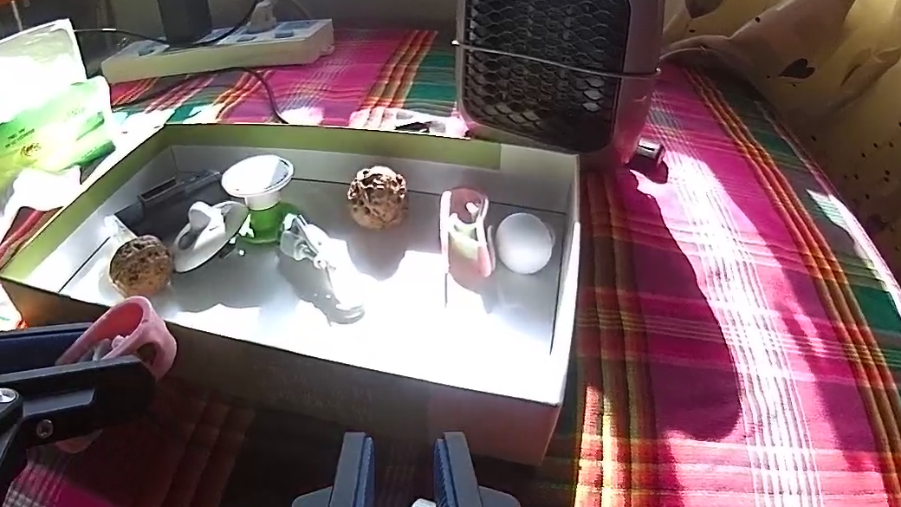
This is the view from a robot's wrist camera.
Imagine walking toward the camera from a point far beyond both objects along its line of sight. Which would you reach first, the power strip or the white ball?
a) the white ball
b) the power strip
b)
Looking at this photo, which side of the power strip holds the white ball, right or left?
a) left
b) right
b)
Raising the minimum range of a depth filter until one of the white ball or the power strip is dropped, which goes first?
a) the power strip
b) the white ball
b)
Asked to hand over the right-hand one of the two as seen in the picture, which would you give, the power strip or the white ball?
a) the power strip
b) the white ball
b)
